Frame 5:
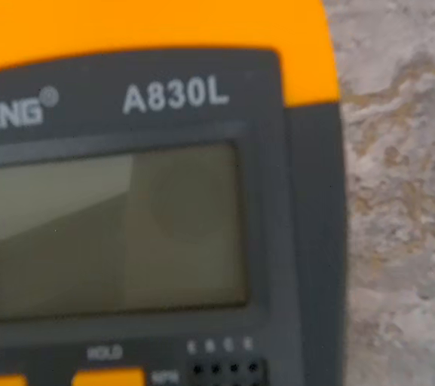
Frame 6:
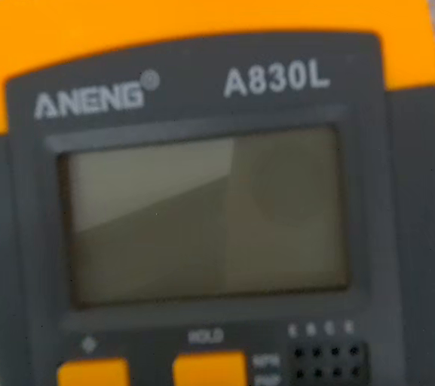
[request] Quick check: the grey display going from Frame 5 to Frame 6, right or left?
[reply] Right.
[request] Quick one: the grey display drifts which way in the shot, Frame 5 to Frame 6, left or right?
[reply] Right.
